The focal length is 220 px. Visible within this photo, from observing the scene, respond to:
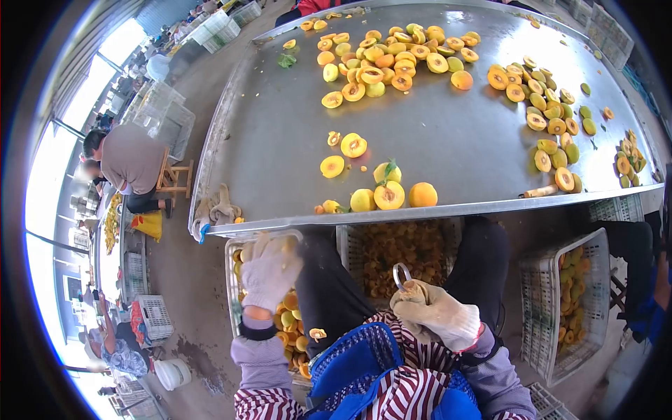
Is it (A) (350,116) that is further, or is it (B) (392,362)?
(A) (350,116)

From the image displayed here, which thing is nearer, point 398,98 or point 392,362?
point 392,362

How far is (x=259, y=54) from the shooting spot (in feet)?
2.735

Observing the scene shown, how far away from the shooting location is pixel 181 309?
3.448 ft

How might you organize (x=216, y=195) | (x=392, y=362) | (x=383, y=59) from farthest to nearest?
(x=216, y=195) > (x=383, y=59) > (x=392, y=362)

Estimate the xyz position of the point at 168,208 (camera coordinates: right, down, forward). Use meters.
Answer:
(-1.439, -0.022, 1.212)

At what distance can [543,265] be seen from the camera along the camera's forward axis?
0.512m

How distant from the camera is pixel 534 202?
1.106ft

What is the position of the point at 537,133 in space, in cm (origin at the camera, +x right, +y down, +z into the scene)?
(51.8, -21.9, 40.5)

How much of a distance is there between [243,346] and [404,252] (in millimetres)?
640

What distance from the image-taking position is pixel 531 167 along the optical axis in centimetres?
39.6

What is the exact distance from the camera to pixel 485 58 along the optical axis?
19.31 inches

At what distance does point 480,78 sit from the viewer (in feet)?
1.570

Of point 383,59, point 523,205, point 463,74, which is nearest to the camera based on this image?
point 523,205

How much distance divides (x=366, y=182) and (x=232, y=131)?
0.582 meters

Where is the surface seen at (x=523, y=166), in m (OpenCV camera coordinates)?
(0.426, -0.114, 0.403)

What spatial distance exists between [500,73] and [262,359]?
2.890 feet

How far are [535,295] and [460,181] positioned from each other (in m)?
0.608

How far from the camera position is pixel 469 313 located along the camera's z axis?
0.234 metres

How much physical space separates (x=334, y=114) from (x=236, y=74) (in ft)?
2.271

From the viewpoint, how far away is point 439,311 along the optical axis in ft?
0.766

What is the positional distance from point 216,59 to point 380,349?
336.9cm

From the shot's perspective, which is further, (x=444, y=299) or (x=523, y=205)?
(x=523, y=205)
